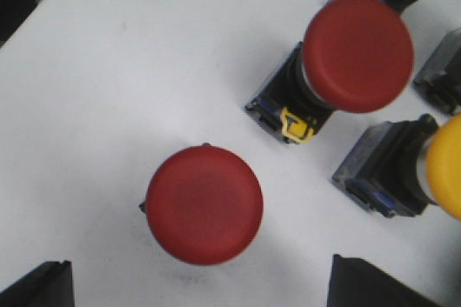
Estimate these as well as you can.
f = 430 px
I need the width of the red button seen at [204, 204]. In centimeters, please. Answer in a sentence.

The width across the red button seen at [204, 204] works out to 3.8 centimeters.

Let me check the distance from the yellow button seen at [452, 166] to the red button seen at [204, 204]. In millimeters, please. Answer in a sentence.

Measured point to point, the yellow button seen at [452, 166] and the red button seen at [204, 204] are 85 millimeters apart.

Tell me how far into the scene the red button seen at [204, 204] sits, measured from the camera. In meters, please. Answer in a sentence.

The z-distance from the camera to the red button seen at [204, 204] is 0.135 meters.

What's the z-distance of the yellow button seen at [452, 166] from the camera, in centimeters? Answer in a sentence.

Measured from the camera, the yellow button seen at [452, 166] is 14.4 centimeters away.

